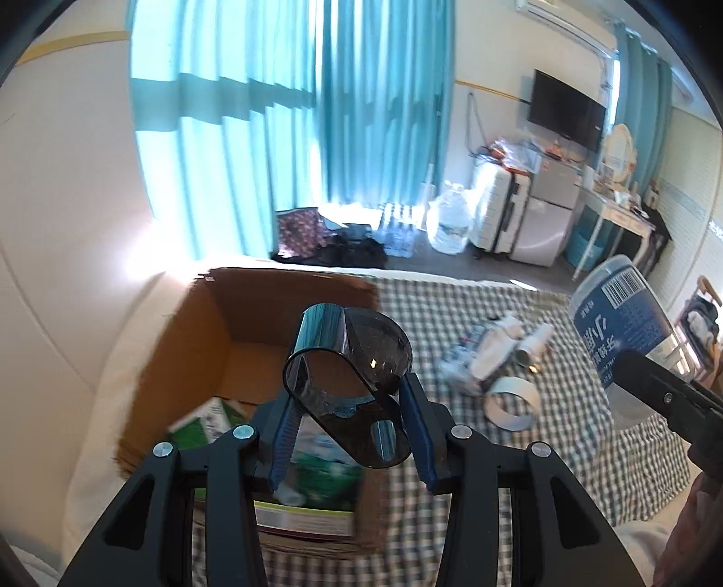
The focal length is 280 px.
How far off is the cardboard box @ <212, 316> from the surface at <421, 245> in m? Leave out the unit.
1.65

Is the surface at <316, 214> at a shallower depth than the cardboard box @ <212, 316>? Yes or no?
No

From where the camera sits, does the dark plastic holder @ <348, 357> lie nearer than the surface at <319, 275>? Yes or no?
Yes

what depth is the surface at <421, 245> at
Use m. Leave out the unit.
1.79

